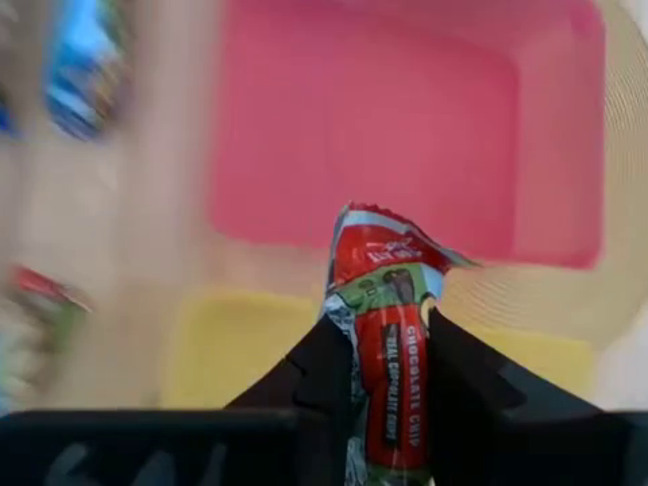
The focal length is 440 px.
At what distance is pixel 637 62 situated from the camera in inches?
15.41

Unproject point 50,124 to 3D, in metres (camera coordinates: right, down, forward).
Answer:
(-0.140, -0.061, 0.226)

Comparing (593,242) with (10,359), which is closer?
(10,359)

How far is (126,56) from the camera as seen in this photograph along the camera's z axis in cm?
23.9

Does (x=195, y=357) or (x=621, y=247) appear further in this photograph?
(x=621, y=247)

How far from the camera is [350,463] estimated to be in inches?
3.04

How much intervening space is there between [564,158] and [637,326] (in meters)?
0.193

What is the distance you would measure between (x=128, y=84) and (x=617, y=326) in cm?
42.0

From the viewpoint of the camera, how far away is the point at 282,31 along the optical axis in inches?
10.66

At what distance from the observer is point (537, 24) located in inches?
11.61

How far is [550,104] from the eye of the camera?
31.7cm

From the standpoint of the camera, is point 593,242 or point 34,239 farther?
point 593,242

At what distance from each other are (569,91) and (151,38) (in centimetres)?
27.8

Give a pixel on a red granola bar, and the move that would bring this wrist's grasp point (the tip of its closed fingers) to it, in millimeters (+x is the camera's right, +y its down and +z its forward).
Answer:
(386, 311), offset (-2, -6, -25)

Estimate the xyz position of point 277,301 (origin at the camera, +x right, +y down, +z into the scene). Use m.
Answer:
(-0.028, 0.035, 0.264)

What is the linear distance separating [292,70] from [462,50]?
0.444 feet

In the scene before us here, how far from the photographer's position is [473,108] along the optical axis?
32.1 cm

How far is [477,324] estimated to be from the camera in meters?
0.315

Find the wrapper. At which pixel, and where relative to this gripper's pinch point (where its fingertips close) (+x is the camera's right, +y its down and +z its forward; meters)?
[390, 363], offset (-0.001, 0.003, -0.029)
